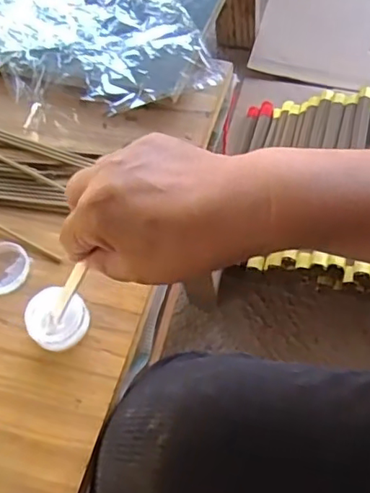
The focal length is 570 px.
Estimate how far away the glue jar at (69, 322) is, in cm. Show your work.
Endpoints: (23, 319), (90, 319)
Real size ≈ 4.4 cm
Apparent size = 90 - 23 = 67 px
Depth = focal length × real size / apparent size = 570 × 4.4 / 67 = 37.4 cm
